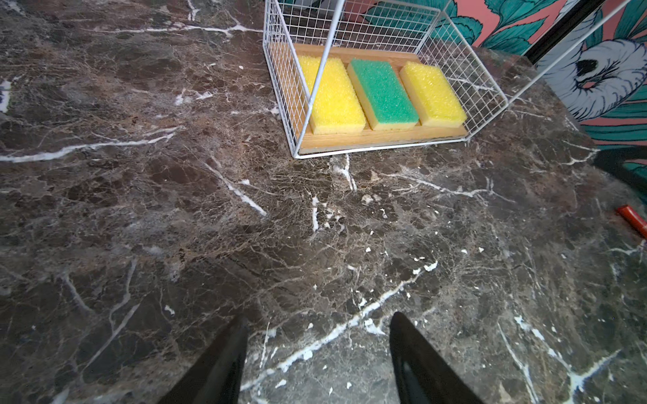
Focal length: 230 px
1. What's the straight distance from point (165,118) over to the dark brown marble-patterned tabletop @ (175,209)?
10.8 cm
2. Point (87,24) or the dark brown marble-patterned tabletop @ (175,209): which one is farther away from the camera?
point (87,24)
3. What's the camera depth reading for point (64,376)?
15.4 cm
